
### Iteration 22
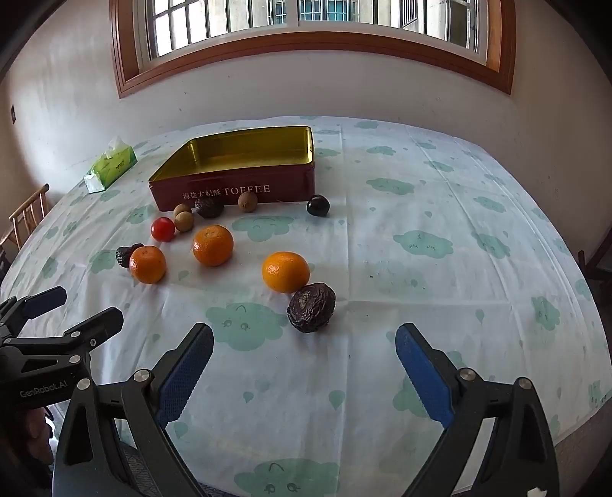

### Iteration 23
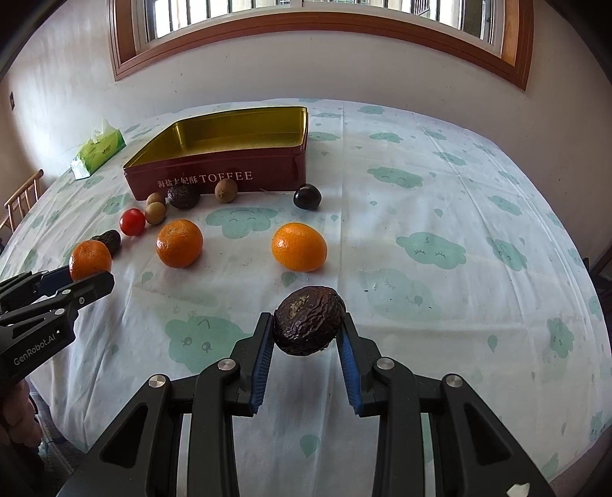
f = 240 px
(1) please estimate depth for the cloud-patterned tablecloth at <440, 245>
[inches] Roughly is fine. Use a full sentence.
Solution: From the viewpoint of this photo, the cloud-patterned tablecloth at <440, 245> is 8 in away.
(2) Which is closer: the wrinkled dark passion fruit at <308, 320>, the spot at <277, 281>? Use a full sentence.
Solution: Of the wrinkled dark passion fruit at <308, 320> and the spot at <277, 281>, the shallower in depth is the wrinkled dark passion fruit at <308, 320>.
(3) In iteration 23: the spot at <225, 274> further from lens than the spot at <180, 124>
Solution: nope
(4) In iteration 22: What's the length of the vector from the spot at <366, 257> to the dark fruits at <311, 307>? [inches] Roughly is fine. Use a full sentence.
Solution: The distance separating the spot at <366, 257> and the dark fruits at <311, 307> is roughly 4 in.
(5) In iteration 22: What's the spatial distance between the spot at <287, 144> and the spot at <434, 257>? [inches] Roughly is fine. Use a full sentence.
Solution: The vector from the spot at <287, 144> to the spot at <434, 257> has a length of 13 in.
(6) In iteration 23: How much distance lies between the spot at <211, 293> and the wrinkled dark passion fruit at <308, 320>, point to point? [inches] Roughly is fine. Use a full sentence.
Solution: From the spot at <211, 293> to the wrinkled dark passion fruit at <308, 320> it is 4 in.
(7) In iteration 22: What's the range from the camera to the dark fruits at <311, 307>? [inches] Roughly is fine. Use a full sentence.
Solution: Relative to the camera, the dark fruits at <311, 307> sits at a depth of 6 in.
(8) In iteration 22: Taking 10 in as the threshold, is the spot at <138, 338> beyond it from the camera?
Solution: nope
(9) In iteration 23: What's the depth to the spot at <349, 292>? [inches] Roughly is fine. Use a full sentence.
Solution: The camera sees the spot at <349, 292> at a depth of 7 in.
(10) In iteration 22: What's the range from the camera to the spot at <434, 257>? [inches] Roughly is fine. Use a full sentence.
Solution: The z-distance from the camera to the spot at <434, 257> is 9 in.
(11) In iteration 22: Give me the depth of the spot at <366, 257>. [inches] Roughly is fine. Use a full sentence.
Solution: The estimated depth of the spot at <366, 257> from the camera is 9 in.
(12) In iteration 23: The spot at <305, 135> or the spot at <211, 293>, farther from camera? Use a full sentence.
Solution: Of the spot at <305, 135> and the spot at <211, 293>, the one with the larger depth is the spot at <305, 135>.
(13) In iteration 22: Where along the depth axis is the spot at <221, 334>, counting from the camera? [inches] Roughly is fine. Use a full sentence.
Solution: The spot at <221, 334> sits 7 in from the camera.
